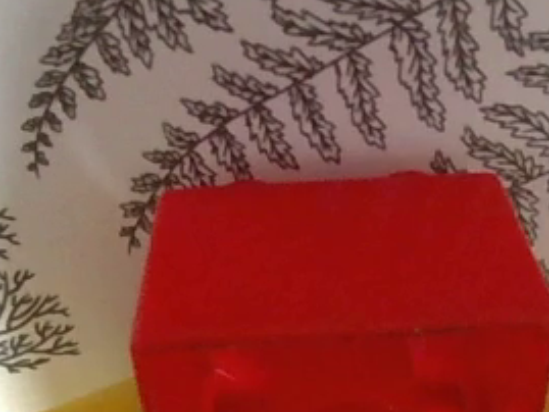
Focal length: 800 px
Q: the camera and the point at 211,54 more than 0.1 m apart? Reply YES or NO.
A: NO
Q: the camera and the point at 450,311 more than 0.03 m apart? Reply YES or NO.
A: YES
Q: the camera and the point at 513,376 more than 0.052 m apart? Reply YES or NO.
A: YES
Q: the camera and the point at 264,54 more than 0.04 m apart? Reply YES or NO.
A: YES
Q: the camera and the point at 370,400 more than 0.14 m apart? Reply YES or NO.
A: NO
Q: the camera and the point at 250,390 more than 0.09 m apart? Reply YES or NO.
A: NO
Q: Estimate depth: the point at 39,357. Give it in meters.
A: 0.093 m
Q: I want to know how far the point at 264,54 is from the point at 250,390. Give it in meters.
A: 0.029 m
